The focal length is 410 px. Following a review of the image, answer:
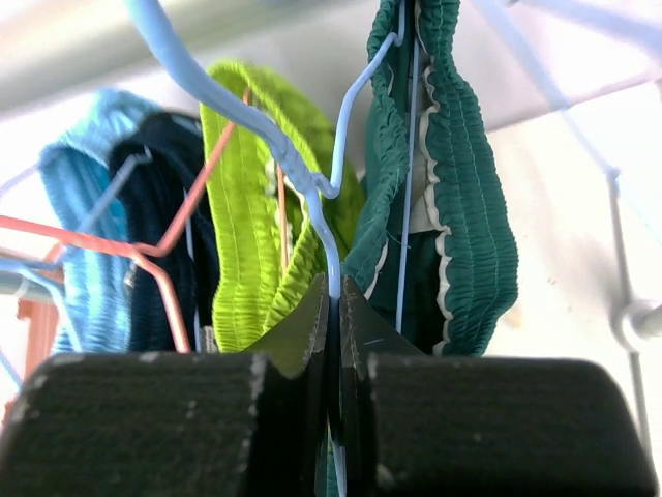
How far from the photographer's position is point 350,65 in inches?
17.16

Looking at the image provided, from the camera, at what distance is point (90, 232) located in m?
0.31

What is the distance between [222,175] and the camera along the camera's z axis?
298mm

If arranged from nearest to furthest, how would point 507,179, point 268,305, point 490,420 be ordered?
point 490,420
point 268,305
point 507,179

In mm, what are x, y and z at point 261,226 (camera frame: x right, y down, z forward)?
(-54, -14, 300)

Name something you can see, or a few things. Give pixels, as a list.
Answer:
- pale blue wire hanger (280,145)

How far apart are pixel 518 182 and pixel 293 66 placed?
1.105 ft

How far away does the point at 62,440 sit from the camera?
0.117ft

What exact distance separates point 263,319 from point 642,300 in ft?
1.40

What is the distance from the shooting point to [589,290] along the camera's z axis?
47.5 centimetres

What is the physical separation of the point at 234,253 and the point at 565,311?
15.91 inches

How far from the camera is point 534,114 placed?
547mm

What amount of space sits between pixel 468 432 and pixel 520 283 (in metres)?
0.52

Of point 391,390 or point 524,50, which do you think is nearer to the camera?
point 391,390

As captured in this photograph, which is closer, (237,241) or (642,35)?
(237,241)

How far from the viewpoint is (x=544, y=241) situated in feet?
1.69

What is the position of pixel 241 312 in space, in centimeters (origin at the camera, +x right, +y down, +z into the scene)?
(-6.1, 4.4, 26.7)

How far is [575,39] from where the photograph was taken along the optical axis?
43.5 cm
